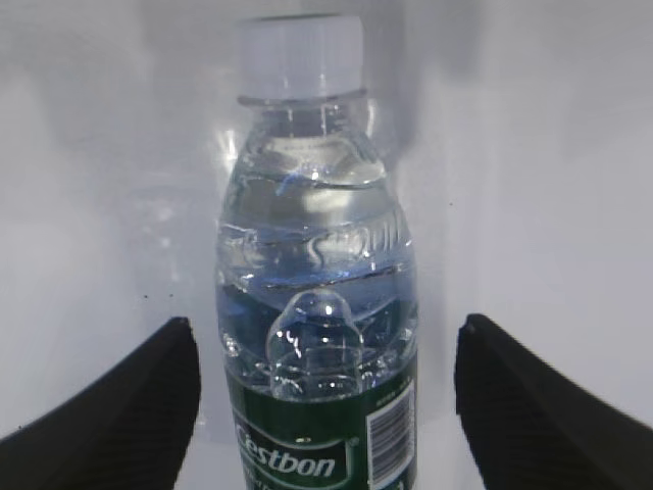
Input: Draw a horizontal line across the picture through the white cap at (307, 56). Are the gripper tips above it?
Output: no
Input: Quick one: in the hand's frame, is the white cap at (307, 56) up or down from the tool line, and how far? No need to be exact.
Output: up by 0.06m
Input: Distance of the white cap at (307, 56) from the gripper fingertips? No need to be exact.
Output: approximately 0.09m
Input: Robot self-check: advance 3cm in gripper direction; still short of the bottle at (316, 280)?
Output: no
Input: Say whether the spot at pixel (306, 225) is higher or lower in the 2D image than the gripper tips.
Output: higher
